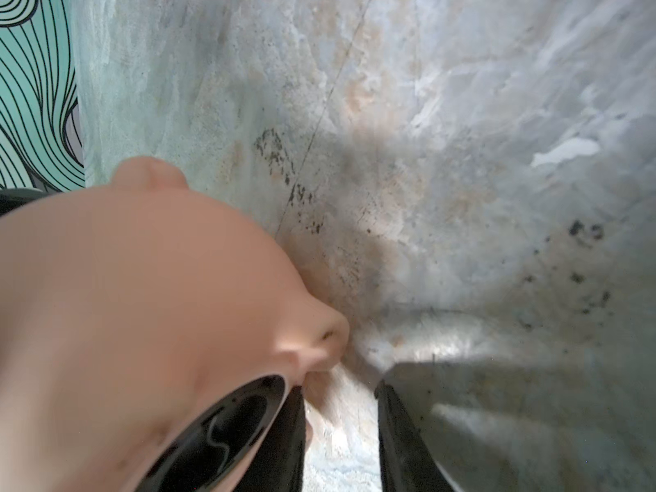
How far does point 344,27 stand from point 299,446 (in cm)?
12.8

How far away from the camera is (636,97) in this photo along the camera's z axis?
0.175 feet

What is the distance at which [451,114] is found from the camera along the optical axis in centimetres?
7.6

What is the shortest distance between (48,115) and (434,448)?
640 mm

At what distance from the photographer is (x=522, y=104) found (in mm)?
66

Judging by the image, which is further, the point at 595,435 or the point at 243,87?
the point at 243,87

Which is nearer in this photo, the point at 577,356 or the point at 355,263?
the point at 577,356

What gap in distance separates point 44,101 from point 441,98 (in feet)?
2.011

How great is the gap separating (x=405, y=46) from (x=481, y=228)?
0.056 metres

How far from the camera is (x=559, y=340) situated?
0.065 metres

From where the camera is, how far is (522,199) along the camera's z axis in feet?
0.221

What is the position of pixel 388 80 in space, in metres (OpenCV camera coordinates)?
(0.020, -0.049, 0.087)

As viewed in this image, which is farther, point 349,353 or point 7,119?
point 7,119

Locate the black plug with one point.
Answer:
(215, 431)

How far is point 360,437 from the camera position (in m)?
0.108

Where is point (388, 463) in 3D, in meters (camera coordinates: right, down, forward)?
(0.017, 0.056, 0.076)

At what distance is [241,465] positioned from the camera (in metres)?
0.087

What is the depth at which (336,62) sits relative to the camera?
0.327ft
